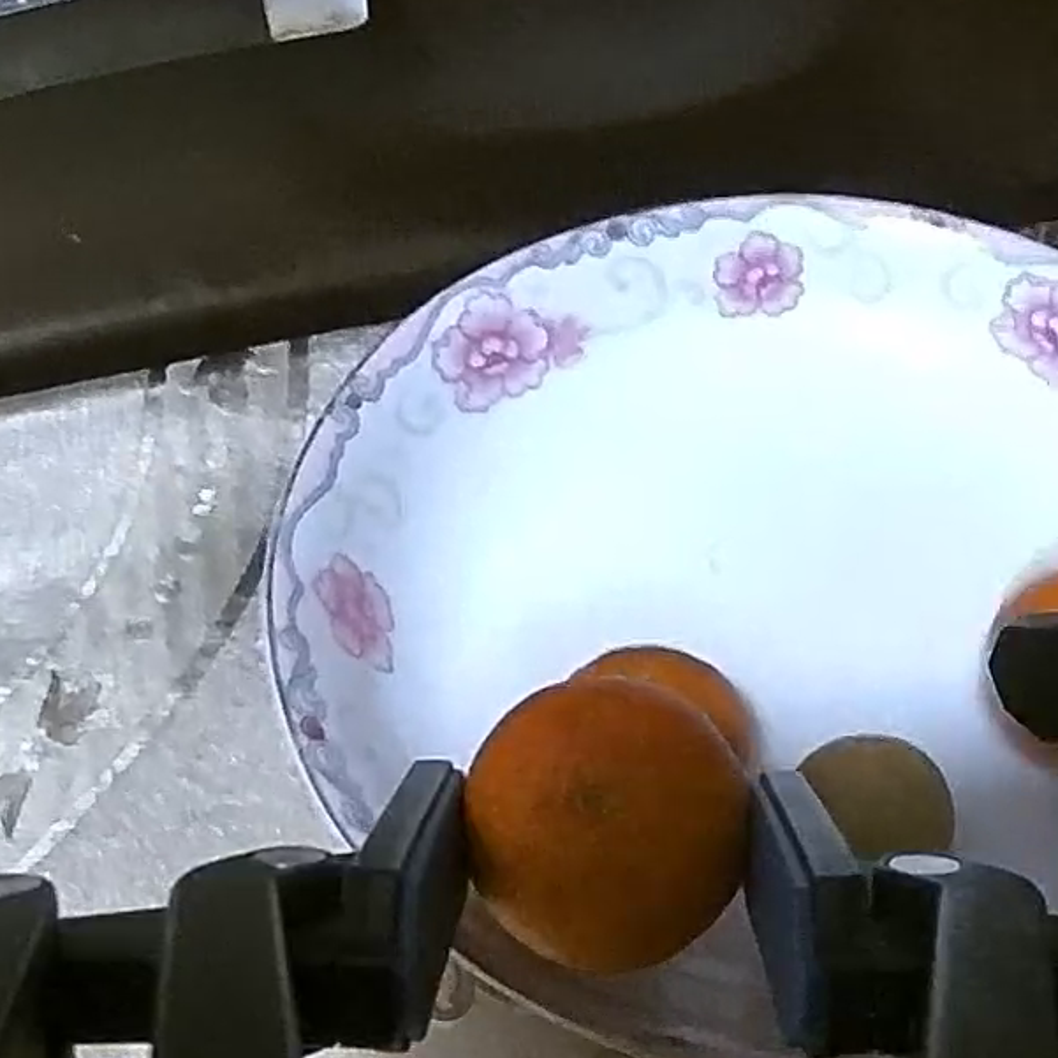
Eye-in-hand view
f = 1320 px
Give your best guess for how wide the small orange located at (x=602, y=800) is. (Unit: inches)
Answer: 1.3 in
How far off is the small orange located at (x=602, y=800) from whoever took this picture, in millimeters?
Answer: 136 mm
